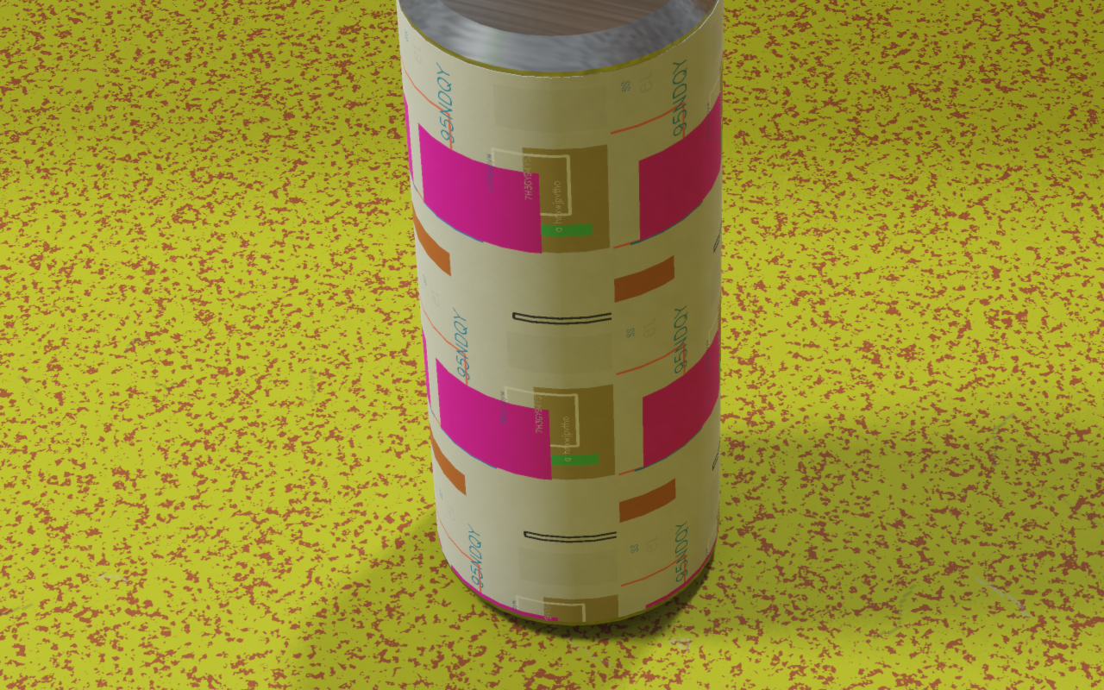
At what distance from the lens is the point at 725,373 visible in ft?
2.056

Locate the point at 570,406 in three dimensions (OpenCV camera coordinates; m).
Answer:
(0.003, 0.011, 0.535)

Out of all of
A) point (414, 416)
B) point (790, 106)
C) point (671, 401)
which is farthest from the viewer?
point (790, 106)

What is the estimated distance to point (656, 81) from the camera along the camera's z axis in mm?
494

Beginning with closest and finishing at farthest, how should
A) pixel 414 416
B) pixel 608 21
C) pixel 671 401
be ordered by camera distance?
pixel 608 21, pixel 671 401, pixel 414 416

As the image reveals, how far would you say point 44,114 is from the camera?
0.697 m

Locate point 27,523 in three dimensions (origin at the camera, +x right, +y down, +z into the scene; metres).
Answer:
(-0.101, 0.034, 0.601)

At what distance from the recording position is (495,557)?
56.6 centimetres

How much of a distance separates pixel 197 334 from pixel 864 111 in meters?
0.157

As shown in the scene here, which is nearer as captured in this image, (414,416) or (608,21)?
(608,21)

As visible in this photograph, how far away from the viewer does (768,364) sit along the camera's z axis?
628 millimetres

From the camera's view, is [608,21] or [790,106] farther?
[790,106]

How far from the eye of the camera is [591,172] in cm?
50.1

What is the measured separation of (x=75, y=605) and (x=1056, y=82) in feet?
0.827

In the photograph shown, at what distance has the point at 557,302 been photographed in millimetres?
519

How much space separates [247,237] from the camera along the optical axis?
0.663m

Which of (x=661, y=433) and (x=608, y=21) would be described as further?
(x=661, y=433)

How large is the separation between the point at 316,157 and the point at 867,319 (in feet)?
0.422

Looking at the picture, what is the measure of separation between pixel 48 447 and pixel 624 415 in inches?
5.37

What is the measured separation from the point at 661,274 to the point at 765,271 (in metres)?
0.131

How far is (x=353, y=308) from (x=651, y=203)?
147 mm

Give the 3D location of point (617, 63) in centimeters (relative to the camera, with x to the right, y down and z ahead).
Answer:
(1.0, -4.4, 48.8)

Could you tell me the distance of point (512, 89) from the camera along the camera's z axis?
49.1 centimetres
